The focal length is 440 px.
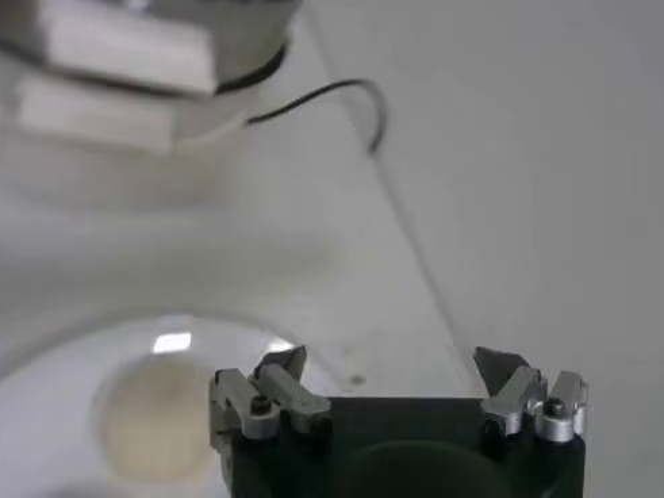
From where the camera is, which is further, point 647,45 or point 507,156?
point 507,156

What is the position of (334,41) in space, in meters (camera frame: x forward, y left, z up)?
(0.619, -0.005, 0.289)

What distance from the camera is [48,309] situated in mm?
332

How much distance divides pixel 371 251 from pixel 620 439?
290mm

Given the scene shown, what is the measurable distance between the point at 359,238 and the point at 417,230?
8.1 centimetres

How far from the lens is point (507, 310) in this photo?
0.483 meters

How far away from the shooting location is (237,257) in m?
0.407

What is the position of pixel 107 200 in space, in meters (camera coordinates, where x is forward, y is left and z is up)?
(0.385, 0.185, 0.040)

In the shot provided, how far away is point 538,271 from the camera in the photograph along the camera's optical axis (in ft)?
1.453

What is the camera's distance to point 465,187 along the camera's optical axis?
1.764 ft

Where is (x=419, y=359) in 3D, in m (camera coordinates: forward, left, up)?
(0.435, -0.088, -0.110)

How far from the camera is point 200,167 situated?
0.437 m

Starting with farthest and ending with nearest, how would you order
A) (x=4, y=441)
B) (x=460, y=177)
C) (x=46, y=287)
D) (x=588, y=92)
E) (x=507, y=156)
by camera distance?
1. (x=460, y=177)
2. (x=507, y=156)
3. (x=588, y=92)
4. (x=46, y=287)
5. (x=4, y=441)

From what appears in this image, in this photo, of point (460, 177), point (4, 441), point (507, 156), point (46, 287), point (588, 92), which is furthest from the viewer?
point (460, 177)

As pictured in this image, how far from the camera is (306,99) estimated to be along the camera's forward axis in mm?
541

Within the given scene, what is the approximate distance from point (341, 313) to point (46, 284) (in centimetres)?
23.5

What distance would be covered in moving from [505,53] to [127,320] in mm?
456

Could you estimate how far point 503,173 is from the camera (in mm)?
482

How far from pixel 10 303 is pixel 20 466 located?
0.108 meters

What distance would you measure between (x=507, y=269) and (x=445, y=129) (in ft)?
0.669

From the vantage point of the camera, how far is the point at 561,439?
0.451ft

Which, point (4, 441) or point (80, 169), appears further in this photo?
point (80, 169)

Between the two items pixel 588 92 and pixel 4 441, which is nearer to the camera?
pixel 4 441
